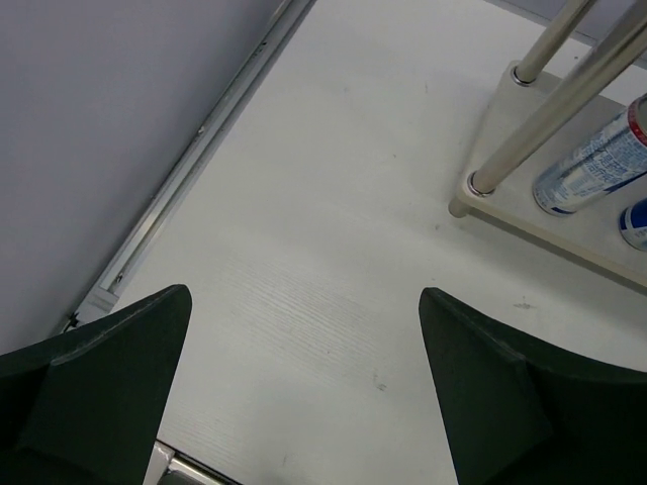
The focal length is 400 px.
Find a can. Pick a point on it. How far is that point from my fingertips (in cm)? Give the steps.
Where the fingertips would meet: at (304, 293), depth ≈ 14.9 cm
Can: at (608, 162), depth ≈ 31.4 cm
Forward = object depth - fingertip depth = 31.4 - 14.9 = 16.5 cm
Right of the fingertips ≈ 23.8 cm
Down from the fingertips ≈ -8.6 cm
Straight-line distance = sqrt(forward^2 + right^2 + down^2) = sqrt(16.5^2 + 23.8^2 + (-8.6)^2) = 30.2 cm
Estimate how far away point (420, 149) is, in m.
0.49
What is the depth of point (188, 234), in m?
0.44
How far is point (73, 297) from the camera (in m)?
0.43
